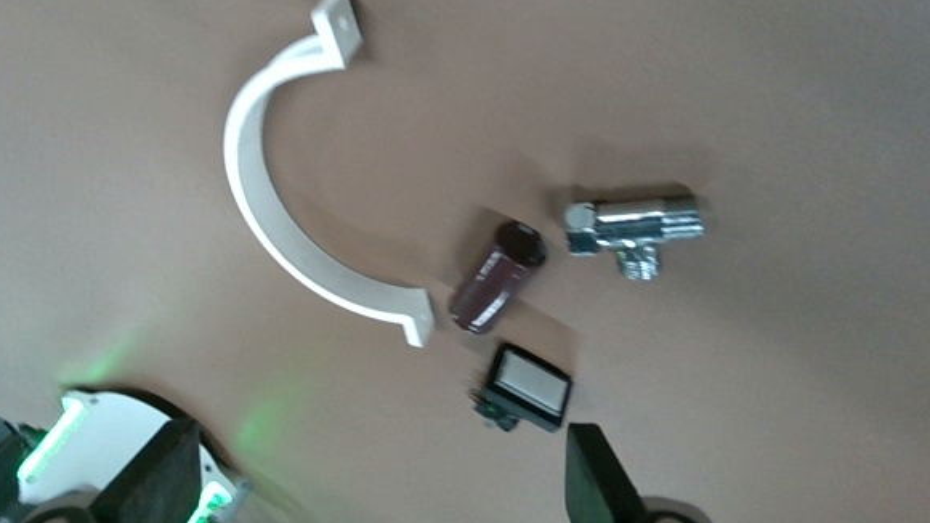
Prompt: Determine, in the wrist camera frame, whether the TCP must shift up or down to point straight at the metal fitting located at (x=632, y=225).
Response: That's a move up.

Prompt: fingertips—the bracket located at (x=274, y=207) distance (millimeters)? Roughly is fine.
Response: The gap is 221 millimetres.

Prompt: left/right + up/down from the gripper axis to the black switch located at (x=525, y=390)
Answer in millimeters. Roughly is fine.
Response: To line the gripper up with the black switch located at (x=525, y=390) in its own frame, it should move 69 millimetres right and 52 millimetres down.

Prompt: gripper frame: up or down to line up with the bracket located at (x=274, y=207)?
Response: In the end effector's frame, pointing straight at the bracket located at (x=274, y=207) requires the gripper to move up.

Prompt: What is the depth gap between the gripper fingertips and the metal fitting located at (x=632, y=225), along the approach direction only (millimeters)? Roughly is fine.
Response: 119 millimetres along the approach axis.

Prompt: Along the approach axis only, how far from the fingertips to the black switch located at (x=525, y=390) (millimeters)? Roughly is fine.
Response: About 190 millimetres along the axis.

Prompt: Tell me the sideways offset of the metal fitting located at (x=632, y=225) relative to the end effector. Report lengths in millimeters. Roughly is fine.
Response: I'd say 105 millimetres right.

